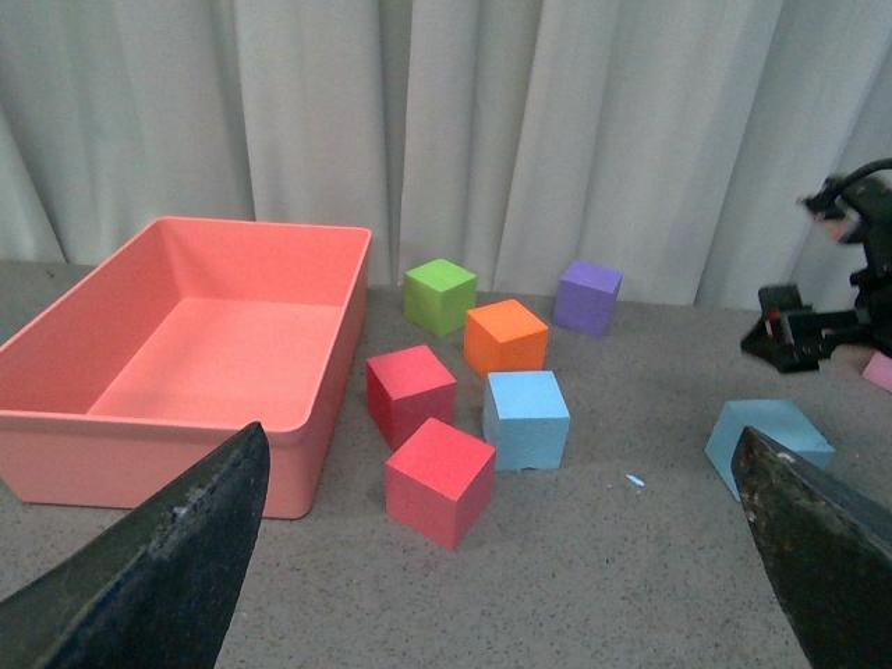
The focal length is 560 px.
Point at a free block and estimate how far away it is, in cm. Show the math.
Position in the image: (441, 474)
Endpoints: (410, 528), (465, 434)
Size in the image = sqrt((465 - 410)^2 + (528 - 434)^2) = 109 px
Actual size: about 8.0 cm
Depth = focal length * actual size / size in the image = 560 * 8.0 / 109 = 41.1 cm
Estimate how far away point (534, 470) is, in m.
0.477
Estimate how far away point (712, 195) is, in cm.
64.3
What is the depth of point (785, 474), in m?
0.085
